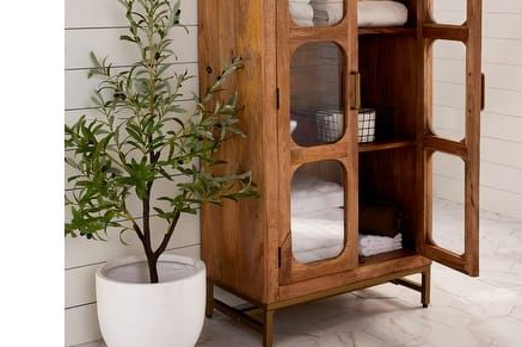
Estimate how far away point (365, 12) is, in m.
3.047
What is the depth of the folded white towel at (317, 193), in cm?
288.7
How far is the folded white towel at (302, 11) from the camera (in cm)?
279.9
